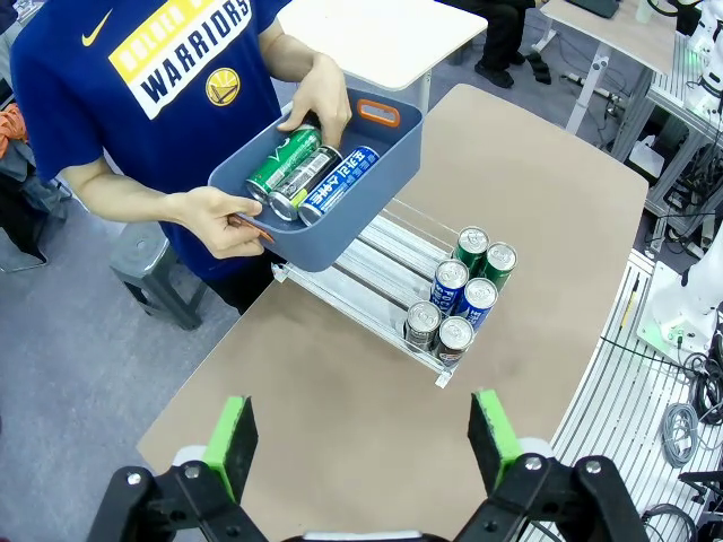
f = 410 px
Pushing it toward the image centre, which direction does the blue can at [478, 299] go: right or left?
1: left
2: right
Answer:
1
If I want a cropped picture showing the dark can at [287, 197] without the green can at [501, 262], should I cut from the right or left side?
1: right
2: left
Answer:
1
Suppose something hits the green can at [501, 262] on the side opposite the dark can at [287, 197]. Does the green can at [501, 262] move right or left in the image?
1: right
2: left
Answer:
2
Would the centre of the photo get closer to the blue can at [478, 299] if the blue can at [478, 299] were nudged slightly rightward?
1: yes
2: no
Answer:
2
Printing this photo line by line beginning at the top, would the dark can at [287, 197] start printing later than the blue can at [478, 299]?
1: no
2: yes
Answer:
1
